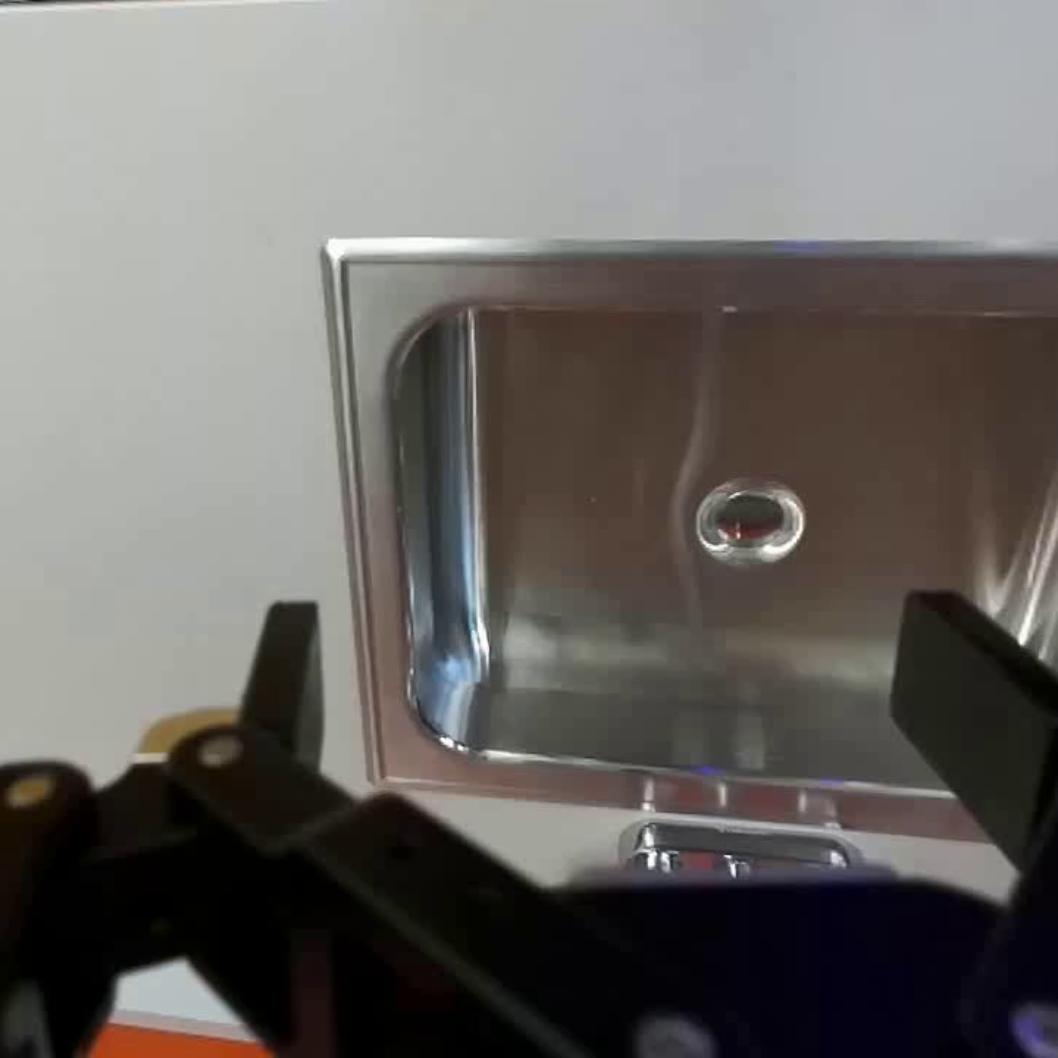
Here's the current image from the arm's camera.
How wide does the hand have to open to take the drain?
(A) 0.068 m (B) 0.102 m (C) 0.046 m
Answer: A
Please report the distance between the lens and the drain.
(A) 0.458 m (B) 1.062 m (C) 1.616 m (D) 0.698 m
Answer: D
